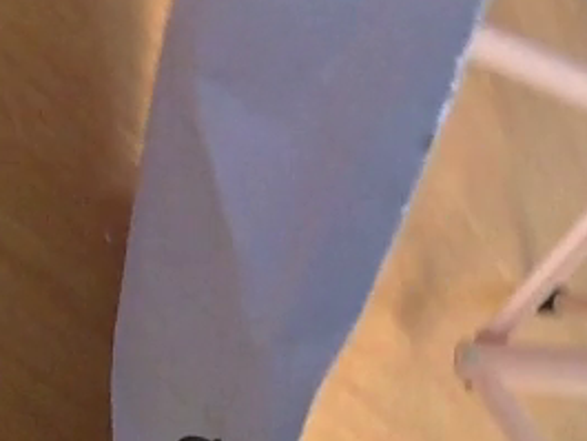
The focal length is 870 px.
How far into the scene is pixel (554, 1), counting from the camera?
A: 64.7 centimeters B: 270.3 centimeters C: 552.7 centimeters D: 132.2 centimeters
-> A
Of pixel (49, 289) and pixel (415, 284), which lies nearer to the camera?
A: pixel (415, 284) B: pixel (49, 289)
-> B
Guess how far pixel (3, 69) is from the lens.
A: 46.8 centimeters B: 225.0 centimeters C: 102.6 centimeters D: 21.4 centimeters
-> D
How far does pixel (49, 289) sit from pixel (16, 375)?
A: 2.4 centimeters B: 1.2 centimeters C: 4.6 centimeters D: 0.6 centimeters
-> A
